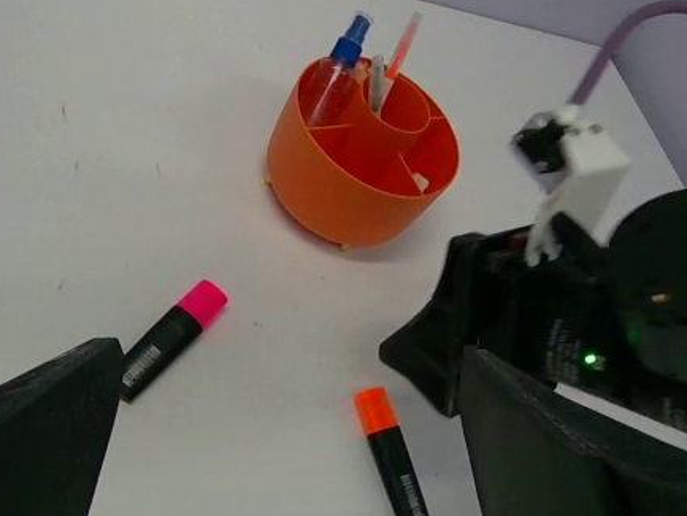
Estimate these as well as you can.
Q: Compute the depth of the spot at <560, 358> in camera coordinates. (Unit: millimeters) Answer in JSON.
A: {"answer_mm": 309}
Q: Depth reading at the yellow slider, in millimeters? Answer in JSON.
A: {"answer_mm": null}
